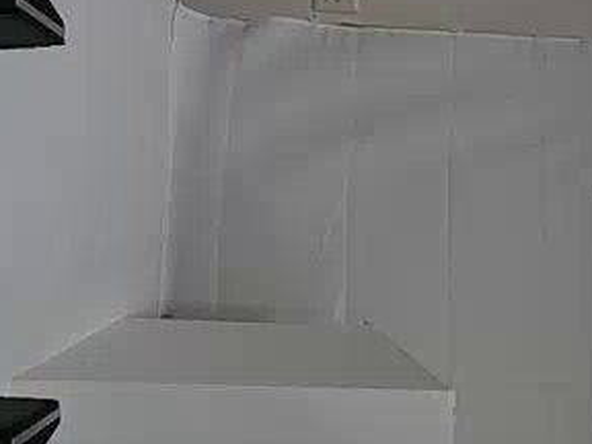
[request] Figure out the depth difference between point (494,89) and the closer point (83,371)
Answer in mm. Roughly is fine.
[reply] 632 mm.
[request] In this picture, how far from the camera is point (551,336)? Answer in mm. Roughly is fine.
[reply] 1025 mm.
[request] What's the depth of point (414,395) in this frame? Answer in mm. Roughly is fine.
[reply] 410 mm.
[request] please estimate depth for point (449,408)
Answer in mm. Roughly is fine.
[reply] 411 mm.
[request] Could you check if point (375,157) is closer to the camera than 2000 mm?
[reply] Yes.
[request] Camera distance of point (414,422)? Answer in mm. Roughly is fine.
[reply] 409 mm.
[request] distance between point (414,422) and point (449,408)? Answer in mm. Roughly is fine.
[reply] 35 mm.
